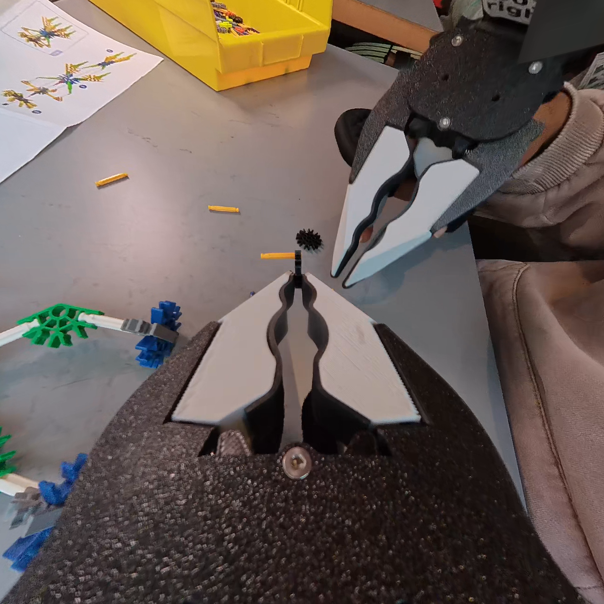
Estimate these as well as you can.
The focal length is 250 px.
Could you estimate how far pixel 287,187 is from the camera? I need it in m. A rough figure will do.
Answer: Around 0.26 m
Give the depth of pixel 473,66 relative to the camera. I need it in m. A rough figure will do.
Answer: Around 0.14 m
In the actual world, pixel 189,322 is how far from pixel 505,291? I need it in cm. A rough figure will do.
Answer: Around 27 cm
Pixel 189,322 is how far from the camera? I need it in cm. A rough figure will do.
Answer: Around 17 cm
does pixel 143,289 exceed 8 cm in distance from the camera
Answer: Yes
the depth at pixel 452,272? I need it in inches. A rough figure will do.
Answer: Around 10 in
